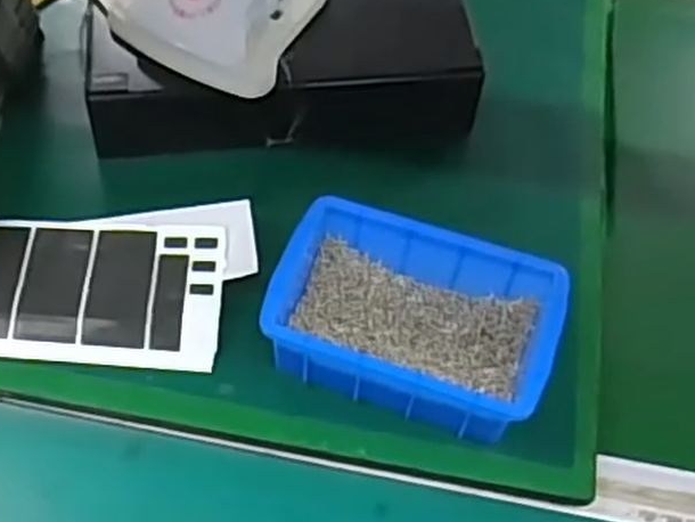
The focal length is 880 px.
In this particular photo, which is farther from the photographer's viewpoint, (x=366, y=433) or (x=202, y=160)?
(x=202, y=160)

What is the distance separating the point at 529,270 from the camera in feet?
1.629

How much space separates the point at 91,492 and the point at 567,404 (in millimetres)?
269

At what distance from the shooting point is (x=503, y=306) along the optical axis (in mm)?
517

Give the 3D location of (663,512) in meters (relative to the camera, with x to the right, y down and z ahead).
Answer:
(0.169, 0.136, 0.488)

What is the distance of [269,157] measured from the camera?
23.43 inches

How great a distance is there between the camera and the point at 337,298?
0.511 m

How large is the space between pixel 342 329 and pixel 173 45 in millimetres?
208

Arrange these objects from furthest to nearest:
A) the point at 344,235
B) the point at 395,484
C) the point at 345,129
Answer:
the point at 345,129, the point at 344,235, the point at 395,484

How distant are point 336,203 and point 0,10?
0.859ft

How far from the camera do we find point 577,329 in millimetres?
537

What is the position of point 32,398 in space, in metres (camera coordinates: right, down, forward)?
(-0.179, 0.078, 0.482)

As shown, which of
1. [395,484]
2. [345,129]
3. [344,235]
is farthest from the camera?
[345,129]

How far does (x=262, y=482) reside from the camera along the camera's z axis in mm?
472

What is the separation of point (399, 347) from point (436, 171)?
0.488 feet

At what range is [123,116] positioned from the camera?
561mm

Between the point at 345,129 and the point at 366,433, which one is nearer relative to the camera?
the point at 366,433

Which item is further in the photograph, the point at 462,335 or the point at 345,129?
the point at 345,129

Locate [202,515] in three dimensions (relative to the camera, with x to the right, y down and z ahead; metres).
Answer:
(-0.078, 0.138, 0.462)

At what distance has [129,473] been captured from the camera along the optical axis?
0.472 m

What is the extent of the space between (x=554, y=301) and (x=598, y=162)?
0.175m

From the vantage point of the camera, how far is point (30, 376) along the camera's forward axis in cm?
48.2

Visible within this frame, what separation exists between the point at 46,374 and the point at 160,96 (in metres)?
0.195
